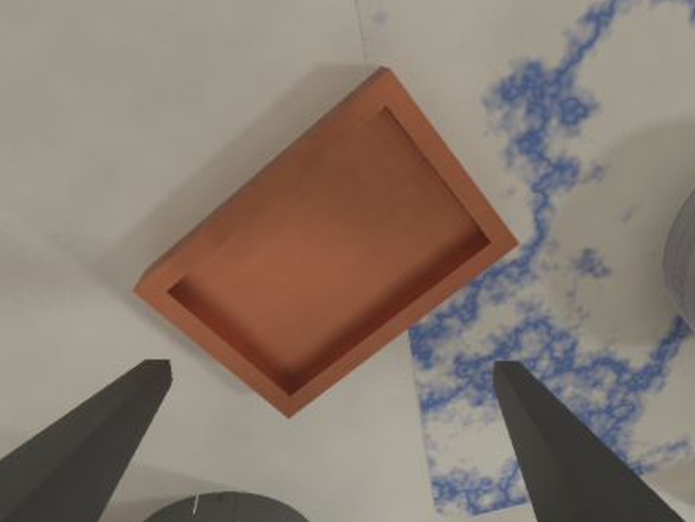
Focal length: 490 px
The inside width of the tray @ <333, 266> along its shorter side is 5.4 cm.
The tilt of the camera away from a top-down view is 25 degrees.
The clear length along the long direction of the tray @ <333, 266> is 8.4 cm.
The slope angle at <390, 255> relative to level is 0 degrees.
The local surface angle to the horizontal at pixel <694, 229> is 80 degrees.
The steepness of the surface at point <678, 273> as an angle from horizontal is 78 degrees.
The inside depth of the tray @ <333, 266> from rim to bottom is 0.8 cm.
